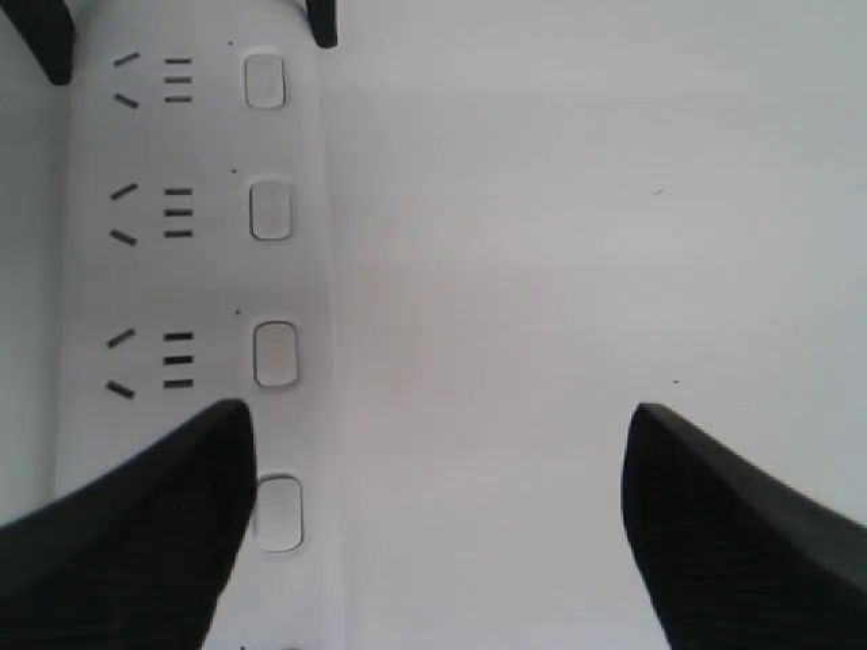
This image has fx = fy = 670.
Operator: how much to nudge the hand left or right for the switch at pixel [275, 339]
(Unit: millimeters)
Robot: left 45 mm
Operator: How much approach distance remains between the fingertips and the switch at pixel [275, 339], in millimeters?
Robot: around 73 mm
